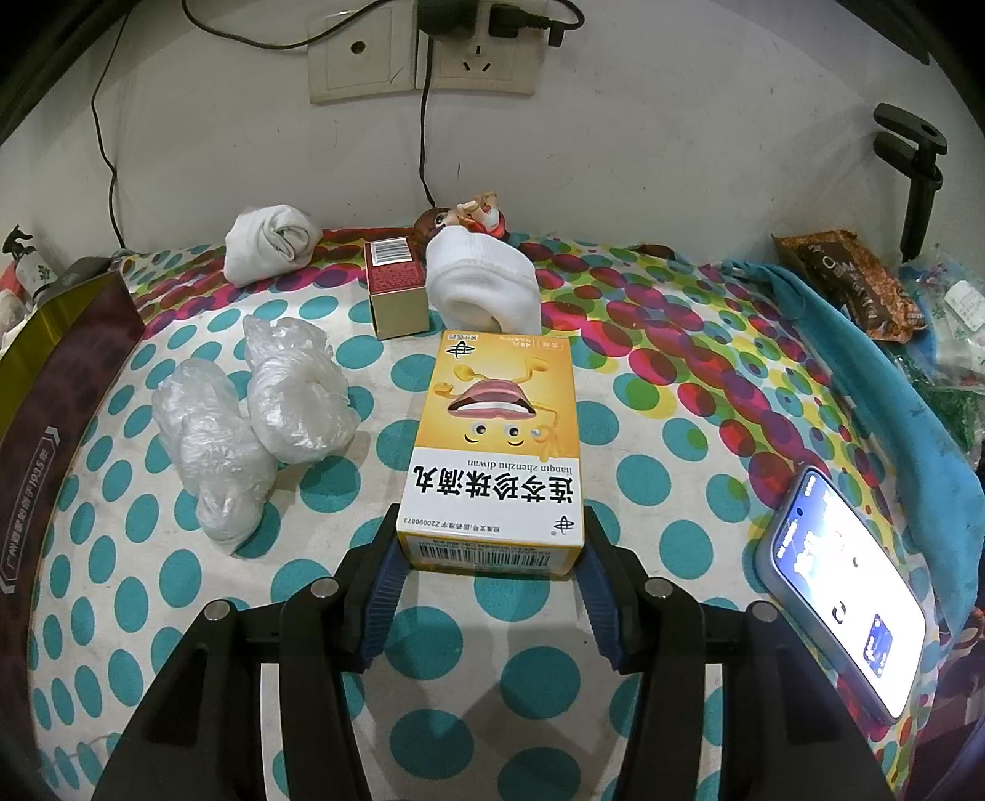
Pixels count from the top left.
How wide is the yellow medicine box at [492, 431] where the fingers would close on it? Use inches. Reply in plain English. The yellow medicine box at [492, 431] is approximately 1.9 inches in width.
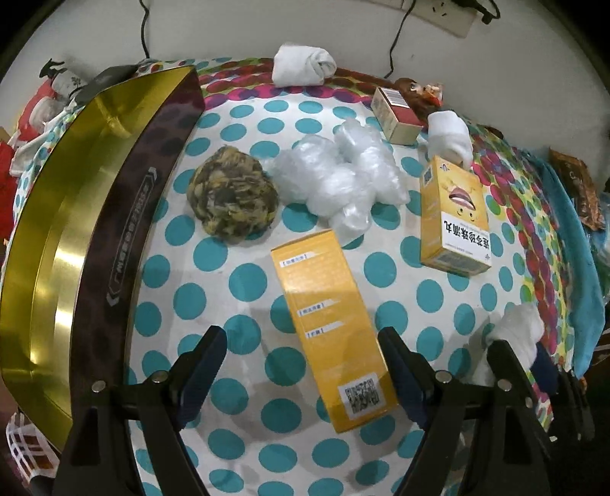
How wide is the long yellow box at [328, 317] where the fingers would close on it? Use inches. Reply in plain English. The long yellow box at [328, 317] is approximately 1.2 inches in width.
